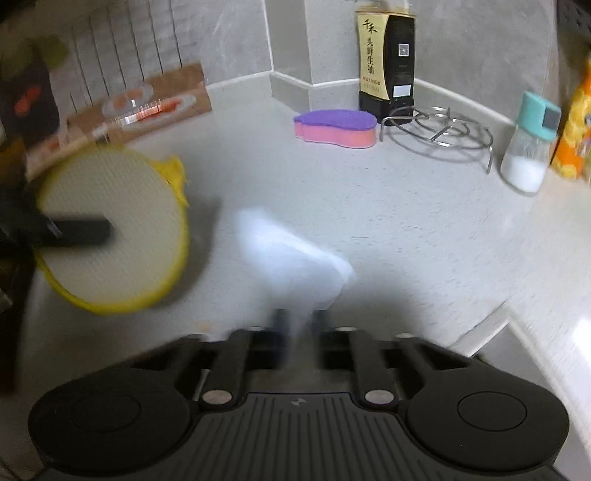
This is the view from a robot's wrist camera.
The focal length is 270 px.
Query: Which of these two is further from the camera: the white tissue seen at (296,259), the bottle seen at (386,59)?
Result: the bottle
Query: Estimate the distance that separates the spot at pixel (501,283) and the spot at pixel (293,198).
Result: about 19 centimeters
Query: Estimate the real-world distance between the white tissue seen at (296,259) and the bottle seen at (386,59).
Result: about 32 centimeters
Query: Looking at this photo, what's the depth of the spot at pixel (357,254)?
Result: about 18 centimeters
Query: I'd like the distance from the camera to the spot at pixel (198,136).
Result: about 41 centimeters
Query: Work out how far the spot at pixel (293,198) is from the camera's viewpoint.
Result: about 24 centimeters
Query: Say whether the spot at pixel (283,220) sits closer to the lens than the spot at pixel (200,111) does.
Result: yes
